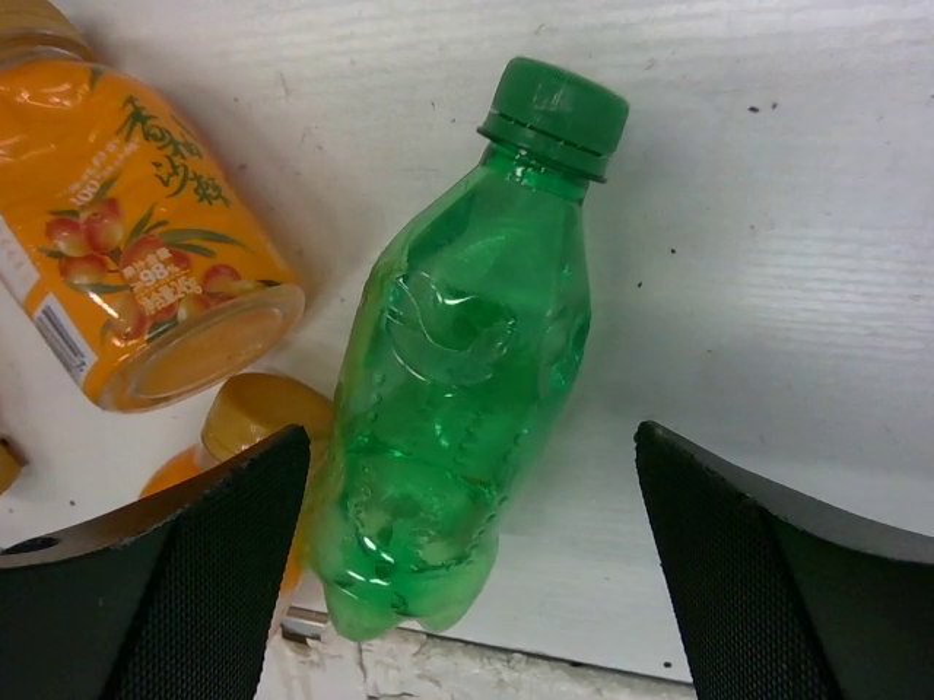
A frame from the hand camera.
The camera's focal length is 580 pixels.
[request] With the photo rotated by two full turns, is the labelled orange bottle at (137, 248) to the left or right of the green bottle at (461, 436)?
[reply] left
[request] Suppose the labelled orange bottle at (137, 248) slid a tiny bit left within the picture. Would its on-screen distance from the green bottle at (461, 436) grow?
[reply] yes
